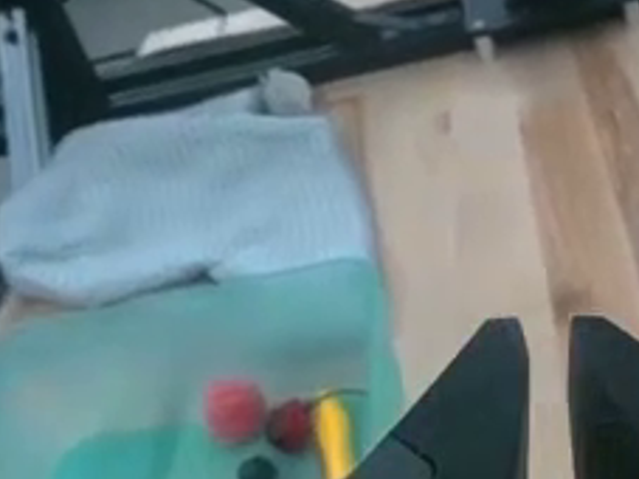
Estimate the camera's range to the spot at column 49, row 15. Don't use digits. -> six hundred seventy-three millimetres
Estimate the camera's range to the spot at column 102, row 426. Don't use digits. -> four hundred fifty-four millimetres
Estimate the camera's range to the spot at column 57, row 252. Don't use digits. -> five hundred fifty-five millimetres
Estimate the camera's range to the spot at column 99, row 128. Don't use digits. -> six hundred sixty millimetres
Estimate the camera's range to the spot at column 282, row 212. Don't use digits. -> five hundred thirty-five millimetres
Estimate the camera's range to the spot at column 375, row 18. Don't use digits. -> six hundred seventy-five millimetres
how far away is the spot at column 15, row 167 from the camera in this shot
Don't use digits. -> six hundred fifty-two millimetres
